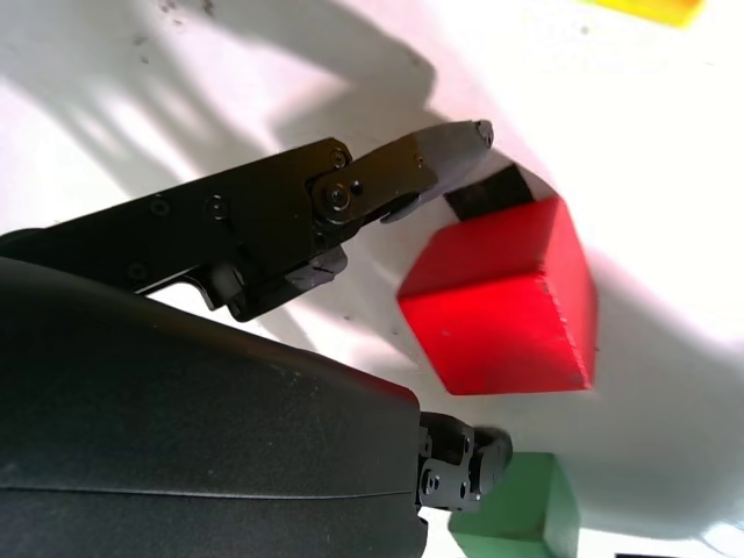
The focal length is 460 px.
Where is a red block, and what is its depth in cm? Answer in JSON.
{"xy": [496, 299], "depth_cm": 12.7}
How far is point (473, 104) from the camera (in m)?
0.147
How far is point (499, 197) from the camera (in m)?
0.160
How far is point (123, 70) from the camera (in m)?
0.194
